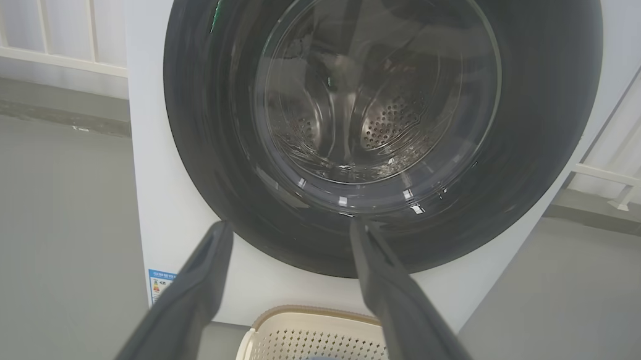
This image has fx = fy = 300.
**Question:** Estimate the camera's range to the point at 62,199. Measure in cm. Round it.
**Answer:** It's roughly 79 cm from the lens.

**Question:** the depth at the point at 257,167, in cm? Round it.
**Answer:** 41 cm, roughly.

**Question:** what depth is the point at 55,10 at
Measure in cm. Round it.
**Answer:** I'd estimate 110 cm.

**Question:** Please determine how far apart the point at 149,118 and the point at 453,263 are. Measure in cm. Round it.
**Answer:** About 50 cm apart.

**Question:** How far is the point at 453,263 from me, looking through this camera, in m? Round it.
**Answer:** It's 0.51 m away.

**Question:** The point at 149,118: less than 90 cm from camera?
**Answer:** yep

